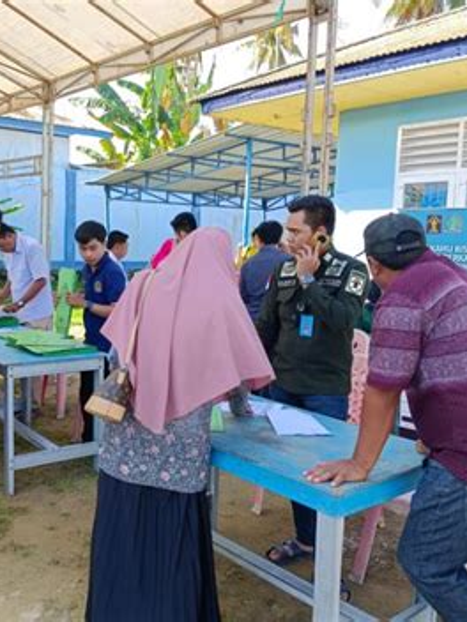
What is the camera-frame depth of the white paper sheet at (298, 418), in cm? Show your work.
Edges: (267, 411), (330, 433)
Physical size parallel to the image plane: about 25.5 cm
Size in the image = sqrt((330 - 267)^2 + (433 - 411)^2) = 67 px
Focal length: about 640 px
Distance = focal length * physical size / size in the image = 640 * 25.5 / 67 = 243.6 cm
